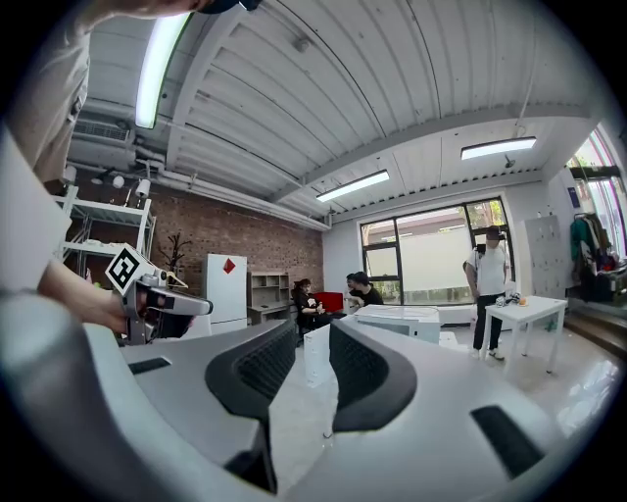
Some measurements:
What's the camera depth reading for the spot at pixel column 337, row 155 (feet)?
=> 6ft
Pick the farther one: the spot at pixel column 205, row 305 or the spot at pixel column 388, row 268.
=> the spot at pixel column 388, row 268
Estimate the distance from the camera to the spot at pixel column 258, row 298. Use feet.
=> 9ft
